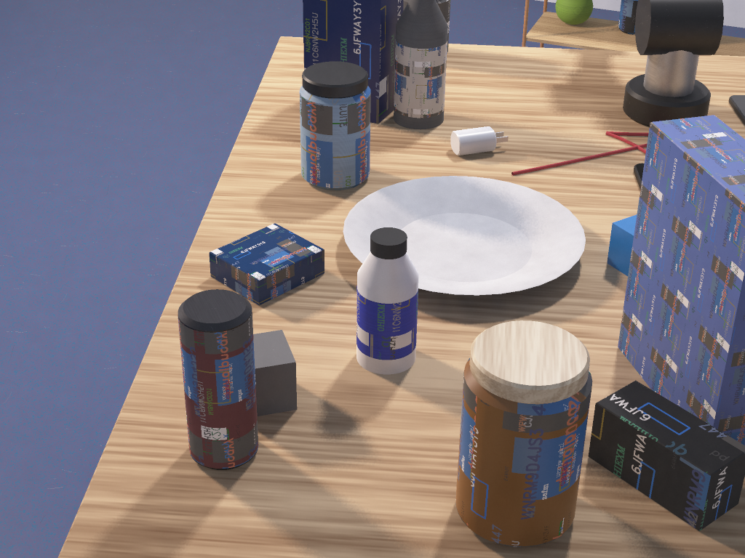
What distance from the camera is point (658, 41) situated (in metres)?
1.410

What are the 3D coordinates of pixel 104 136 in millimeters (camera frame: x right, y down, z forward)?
(-704, -373, 3193)

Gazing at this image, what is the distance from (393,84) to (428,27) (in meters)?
0.109

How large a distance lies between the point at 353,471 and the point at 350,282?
27.3cm

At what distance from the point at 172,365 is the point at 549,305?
0.349 m

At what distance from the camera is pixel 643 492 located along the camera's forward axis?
35.58 inches

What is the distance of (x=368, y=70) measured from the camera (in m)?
1.432

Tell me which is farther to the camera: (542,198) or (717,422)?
(542,198)

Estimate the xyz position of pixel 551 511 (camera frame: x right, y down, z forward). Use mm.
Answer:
(123, 160, 836)

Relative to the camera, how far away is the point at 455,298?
1.132 metres

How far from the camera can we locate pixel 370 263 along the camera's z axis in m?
0.991

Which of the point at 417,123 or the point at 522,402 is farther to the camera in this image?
the point at 417,123

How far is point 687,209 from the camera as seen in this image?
0.915 m

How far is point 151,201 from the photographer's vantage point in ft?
9.486

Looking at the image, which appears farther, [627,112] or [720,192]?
[627,112]

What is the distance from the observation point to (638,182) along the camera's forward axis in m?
1.331

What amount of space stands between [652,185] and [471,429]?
0.274 meters
